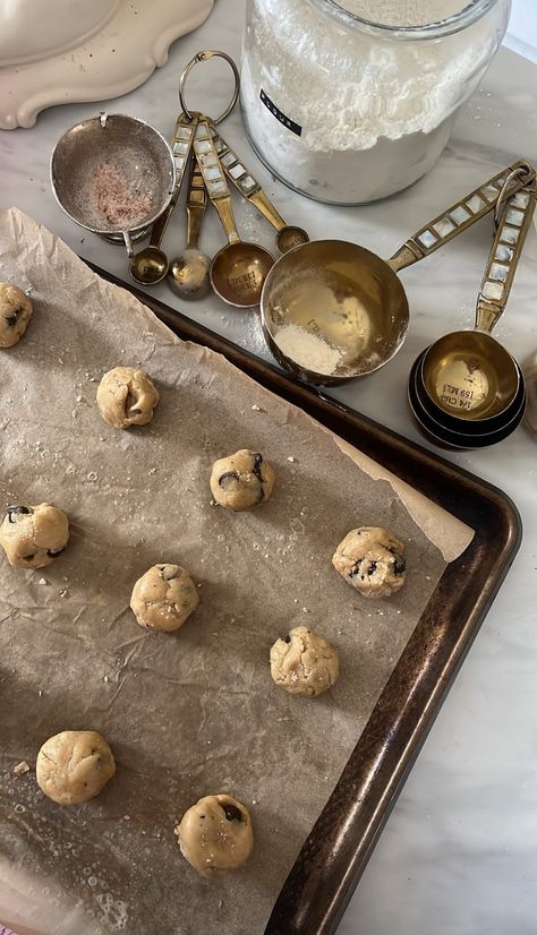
Can you tell if the metal spoon handle seen at x=180, y=165 is more than 80 cm away from the camera?
[A] Yes
[B] No
[B] No
So which is further, the cookie dough seen at x=215, y=835 or the measuring spoon seen at x=239, y=254?
[A] the cookie dough
[B] the measuring spoon
[B] the measuring spoon
What distance is there between the cookie dough seen at x=215, y=835 and the brass measuring spoon set seen at x=211, y=186?
[A] 61.4 cm
[B] 36.5 cm
[B] 36.5 cm
How far away does the brass measuring spoon set seen at x=211, y=186 sit from the point where this was shot?
[A] 65.5 cm
[B] 32.6 cm
[A] 65.5 cm
Work out how far the spot at x=66, y=181 is from the camera's viewpoint.
[A] 17.2 cm
[B] 64.7 cm
[C] 26.8 cm
[D] 41.6 cm
[B] 64.7 cm
How far apart, point to point, are the metal spoon handle seen at x=180, y=165 and the measuring spoon seen at x=239, y=254?
[A] 4.4 cm
[B] 3.1 cm
[C] 2.2 cm
[D] 6.2 cm
[D] 6.2 cm
I need the actual distance from the spot at x=129, y=134 to the spot at x=44, y=674, not the on-screen one.
[A] 31.4 cm
[B] 52.3 cm
[A] 31.4 cm
What's the z-distance of the spot at x=129, y=134 from the camera?
[A] 65.0 cm
[B] 190.4 cm
[C] 111.3 cm
[A] 65.0 cm
